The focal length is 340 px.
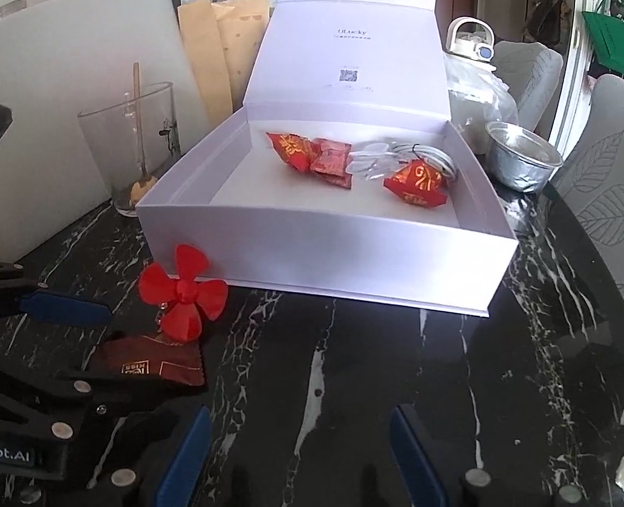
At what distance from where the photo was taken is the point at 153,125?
24.0 cm

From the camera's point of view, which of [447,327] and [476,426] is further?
[447,327]

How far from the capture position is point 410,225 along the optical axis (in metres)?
0.166

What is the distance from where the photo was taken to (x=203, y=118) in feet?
1.333

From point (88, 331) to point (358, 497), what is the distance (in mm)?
190

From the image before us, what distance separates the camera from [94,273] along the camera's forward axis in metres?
0.229

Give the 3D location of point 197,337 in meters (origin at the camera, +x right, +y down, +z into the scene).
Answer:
(-0.064, 0.045, 0.178)

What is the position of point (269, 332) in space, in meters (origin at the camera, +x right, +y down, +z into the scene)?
(-0.024, 0.044, 0.185)

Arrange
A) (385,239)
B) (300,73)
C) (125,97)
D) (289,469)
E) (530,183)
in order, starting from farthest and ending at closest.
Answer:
(300,73) → (530,183) → (125,97) → (385,239) → (289,469)

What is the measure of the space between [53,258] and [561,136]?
223.8 cm

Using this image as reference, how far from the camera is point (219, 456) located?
0.425 ft

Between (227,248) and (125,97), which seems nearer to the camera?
(227,248)

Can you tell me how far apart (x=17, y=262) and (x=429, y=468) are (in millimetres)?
375

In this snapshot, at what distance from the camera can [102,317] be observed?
174 mm

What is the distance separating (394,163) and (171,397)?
0.853 feet

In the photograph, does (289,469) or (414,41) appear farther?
(414,41)

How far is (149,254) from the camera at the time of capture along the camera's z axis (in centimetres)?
24.1

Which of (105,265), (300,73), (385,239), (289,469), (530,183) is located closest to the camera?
(289,469)

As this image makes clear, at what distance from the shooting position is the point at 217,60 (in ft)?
1.178

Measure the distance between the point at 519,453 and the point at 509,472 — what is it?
12mm

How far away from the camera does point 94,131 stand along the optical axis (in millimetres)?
220

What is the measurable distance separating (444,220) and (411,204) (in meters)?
0.032

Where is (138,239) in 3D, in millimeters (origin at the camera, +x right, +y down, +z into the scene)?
(-142, -16, 259)
